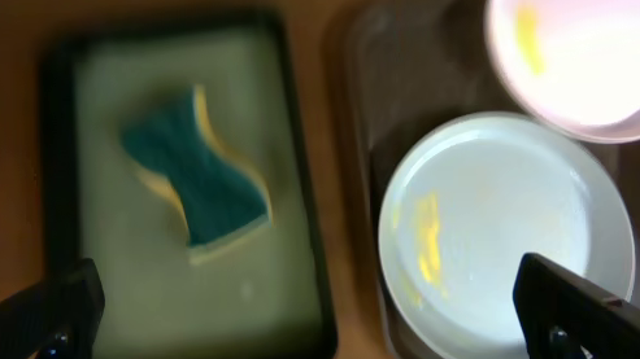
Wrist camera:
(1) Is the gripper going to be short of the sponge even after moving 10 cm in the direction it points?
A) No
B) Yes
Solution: B
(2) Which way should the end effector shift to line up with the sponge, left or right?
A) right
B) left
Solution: B
